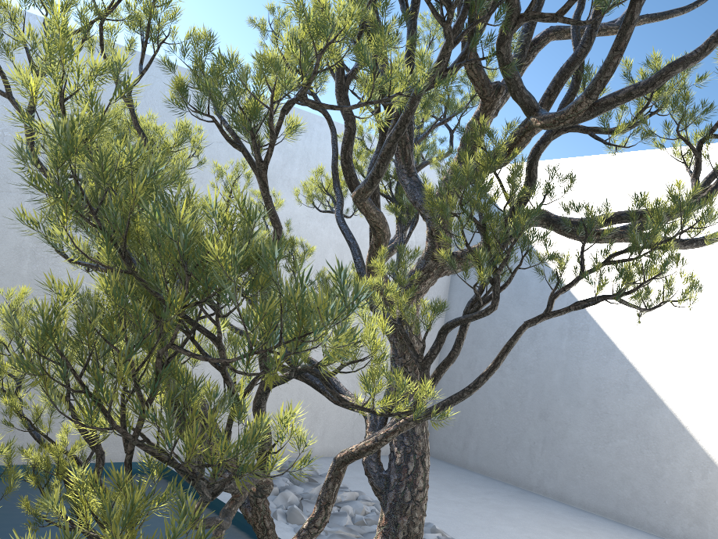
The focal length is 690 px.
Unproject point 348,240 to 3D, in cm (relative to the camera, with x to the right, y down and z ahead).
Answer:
(-4, -11, 260)

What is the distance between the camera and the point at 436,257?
224 cm

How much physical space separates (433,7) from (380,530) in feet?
5.27

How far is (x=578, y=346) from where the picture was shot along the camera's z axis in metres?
5.46

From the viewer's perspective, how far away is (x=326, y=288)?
2.37ft

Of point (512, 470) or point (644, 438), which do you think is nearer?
point (644, 438)

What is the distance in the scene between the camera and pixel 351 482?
197 inches

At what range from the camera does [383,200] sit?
19.9ft

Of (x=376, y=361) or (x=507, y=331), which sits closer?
(x=376, y=361)

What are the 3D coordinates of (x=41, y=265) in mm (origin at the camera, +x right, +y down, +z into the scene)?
(-1988, -25, 4310)

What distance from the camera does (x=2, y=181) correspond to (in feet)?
13.7

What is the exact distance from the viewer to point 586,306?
1.71m

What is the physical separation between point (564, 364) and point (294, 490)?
95.3 inches

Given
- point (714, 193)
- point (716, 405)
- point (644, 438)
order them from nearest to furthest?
point (714, 193) → point (716, 405) → point (644, 438)

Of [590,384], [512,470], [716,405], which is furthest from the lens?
[512,470]

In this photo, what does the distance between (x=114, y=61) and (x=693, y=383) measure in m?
4.74

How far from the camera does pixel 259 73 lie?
1189 mm

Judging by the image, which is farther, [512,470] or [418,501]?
[512,470]

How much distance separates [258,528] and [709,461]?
12.4 ft

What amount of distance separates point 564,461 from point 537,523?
0.90 meters

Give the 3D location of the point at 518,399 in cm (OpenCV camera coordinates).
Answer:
(135, 110, 581)

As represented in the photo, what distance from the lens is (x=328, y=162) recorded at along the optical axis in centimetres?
567

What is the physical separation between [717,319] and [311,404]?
3067 millimetres
